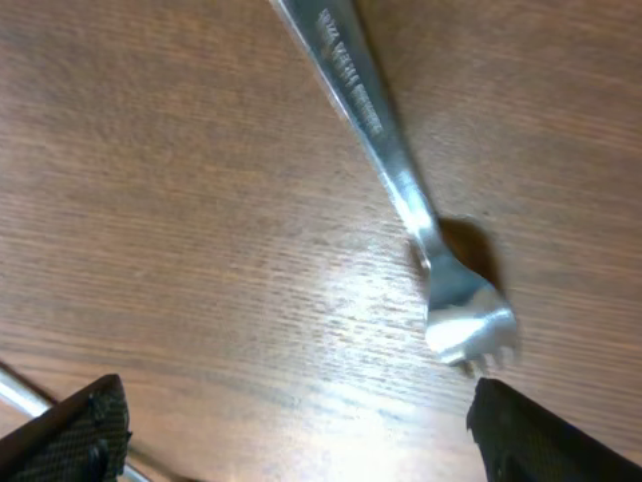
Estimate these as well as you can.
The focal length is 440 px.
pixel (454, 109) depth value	12 cm
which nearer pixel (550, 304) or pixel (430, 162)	pixel (430, 162)
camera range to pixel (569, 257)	14 cm
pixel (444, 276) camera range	15 cm
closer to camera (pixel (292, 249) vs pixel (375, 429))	pixel (292, 249)
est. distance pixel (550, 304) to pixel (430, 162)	7 cm
